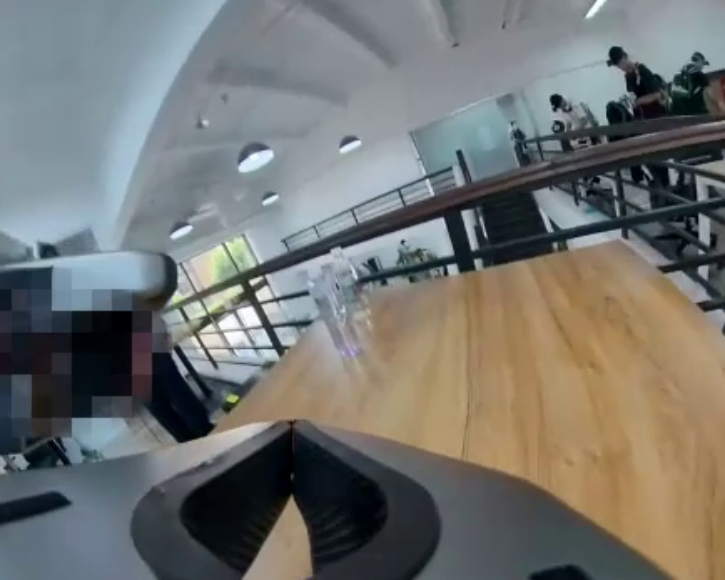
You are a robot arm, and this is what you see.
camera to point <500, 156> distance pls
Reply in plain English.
From the lens, point <500, 156> is about 17.9 feet away.
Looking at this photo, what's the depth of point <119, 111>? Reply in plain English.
In camera coordinates, point <119, 111> has a depth of 3.6 feet.
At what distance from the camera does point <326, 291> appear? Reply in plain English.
From the lens, point <326, 291> is about 1.9 feet away.
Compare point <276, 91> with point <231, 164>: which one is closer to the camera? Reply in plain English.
Looking at point <276, 91> and point <231, 164>, the camera sits closer to point <276, 91>.
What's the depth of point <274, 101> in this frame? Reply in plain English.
The estimated depth of point <274, 101> from the camera is 11.7 feet.
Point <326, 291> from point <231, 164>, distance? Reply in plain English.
The distance separating point <326, 291> and point <231, 164> is roughly 18.8 feet.
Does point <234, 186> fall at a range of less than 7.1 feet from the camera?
No
